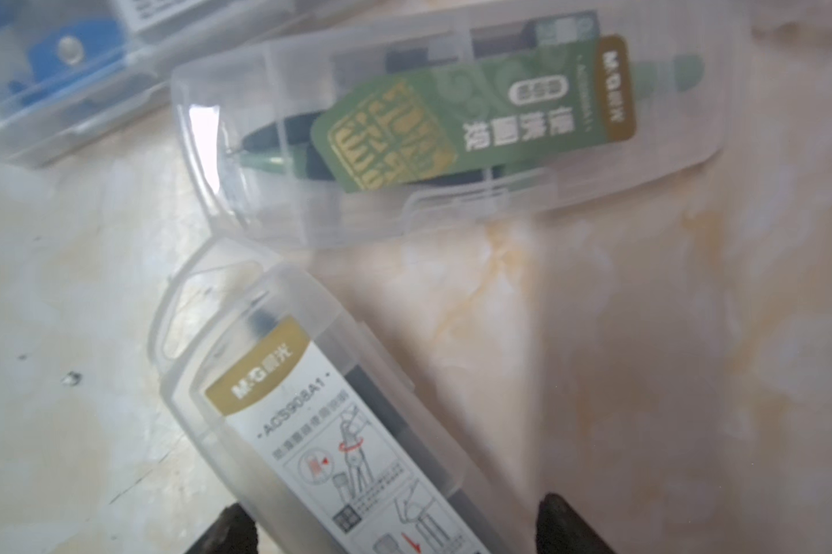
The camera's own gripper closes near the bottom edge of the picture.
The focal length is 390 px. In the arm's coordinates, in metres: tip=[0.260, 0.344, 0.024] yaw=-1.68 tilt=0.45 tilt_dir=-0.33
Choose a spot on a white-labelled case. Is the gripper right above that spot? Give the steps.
White-labelled case: at (336, 448)
Going straight down, the gripper lands at: (399, 524)
Offset right in the image ≈ -0.015 m
Offset up in the image ≈ 0.023 m
Image right, in the arm's axes = (cos(yaw), sin(yaw)) = (cos(-1.68), sin(-1.68)) = (-0.109, -0.994)
Image up, in the arm's axes = (-sin(yaw), cos(yaw)) = (0.994, -0.109)
Move = offset right · image right + offset up · image up = -0.015 · (-0.109, -0.994) + 0.023 · (0.994, -0.109) = (0.024, 0.012) m
Goal = tip + move = (0.260, 0.344) + (0.024, 0.012) = (0.284, 0.356) m
Length of the move = √(0.024² + 0.012²) = 0.027 m
Lined up (within 0.02 m)? 0.027 ≥ 0.02, so no
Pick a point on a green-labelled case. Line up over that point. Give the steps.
Green-labelled case: at (455, 120)
Going straight down, the gripper lands at: (399, 524)
Offset right in the image ≈ 0.012 m
Offset up in the image ≈ 0.090 m
Image right, in the arm's axes = (cos(yaw), sin(yaw)) = (cos(-1.68), sin(-1.68)) = (-0.109, -0.994)
Image up, in the arm's axes = (-sin(yaw), cos(yaw)) = (0.994, -0.109)
Move = offset right · image right + offset up · image up = 0.012 · (-0.109, -0.994) + 0.090 · (0.994, -0.109) = (0.088, -0.022) m
Goal = tip + move = (0.260, 0.344) + (0.088, -0.022) = (0.348, 0.322) m
Length of the move = √(0.088² + (-0.022)²) = 0.091 m
Lined up to begin with (within 0.02 m)? 0.091 ≥ 0.02, so no
